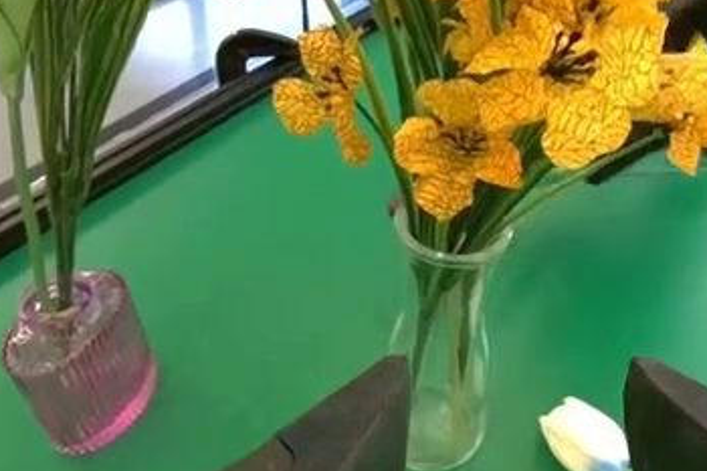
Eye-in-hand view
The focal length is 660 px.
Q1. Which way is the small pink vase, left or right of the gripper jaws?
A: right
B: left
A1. B

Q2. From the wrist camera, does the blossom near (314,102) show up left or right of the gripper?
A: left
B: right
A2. A

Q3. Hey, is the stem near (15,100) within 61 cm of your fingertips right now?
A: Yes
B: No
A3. A

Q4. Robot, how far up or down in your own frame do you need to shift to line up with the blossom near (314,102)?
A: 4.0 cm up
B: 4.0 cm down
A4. A

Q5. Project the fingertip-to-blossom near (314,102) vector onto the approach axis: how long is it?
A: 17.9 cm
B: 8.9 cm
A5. B

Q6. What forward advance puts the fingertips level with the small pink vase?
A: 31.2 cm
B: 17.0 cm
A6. B

